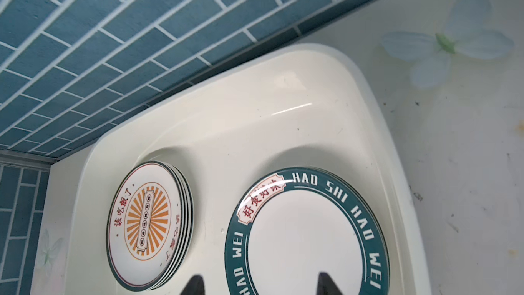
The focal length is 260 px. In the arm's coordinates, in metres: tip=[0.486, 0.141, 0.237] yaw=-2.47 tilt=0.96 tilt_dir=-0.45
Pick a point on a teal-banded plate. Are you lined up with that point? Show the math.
Teal-banded plate: at (304, 228)
Where the gripper would land if lowered straight down: (361, 259)
Error right in the picture ≈ -0.059 m
Error up in the picture ≈ 0.029 m
Picture right, in the arm's axes = (cos(yaw), sin(yaw)) = (cos(-2.47), sin(-2.47)) = (-0.783, -0.622)
Picture up, in the arm's axes = (-sin(yaw), cos(yaw)) = (0.622, -0.783)
Move = error right * picture right + error up * picture up = -0.059 * (-0.783, -0.622) + 0.029 * (0.622, -0.783) = (0.064, 0.014) m
Goal = tip + move = (0.486, 0.141) + (0.064, 0.014) = (0.550, 0.155) m
Distance to move = sqrt(0.064^2 + 0.014^2) = 0.066 m
Lined up (within 0.02 m)? 0.066 >= 0.02, so no
